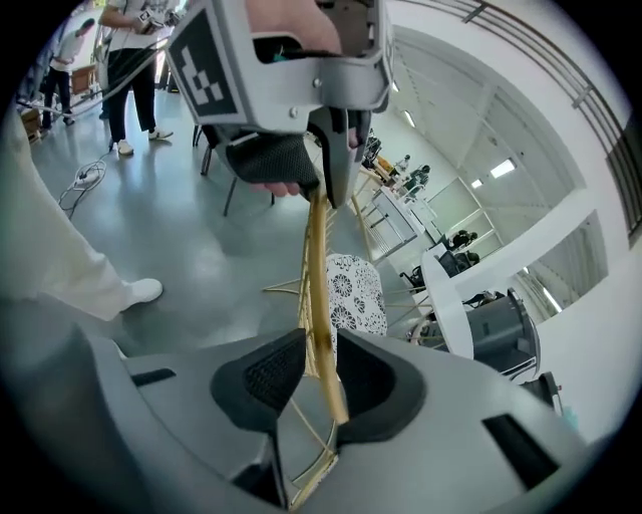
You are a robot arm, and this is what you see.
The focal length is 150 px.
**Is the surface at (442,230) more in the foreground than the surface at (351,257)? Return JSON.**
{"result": false}

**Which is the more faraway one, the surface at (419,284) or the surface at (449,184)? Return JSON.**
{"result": "surface at (449,184)"}

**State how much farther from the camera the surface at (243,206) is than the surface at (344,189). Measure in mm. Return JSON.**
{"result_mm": 864}

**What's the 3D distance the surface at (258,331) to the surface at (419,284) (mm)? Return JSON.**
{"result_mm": 2286}

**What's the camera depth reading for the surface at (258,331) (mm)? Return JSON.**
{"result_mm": 683}

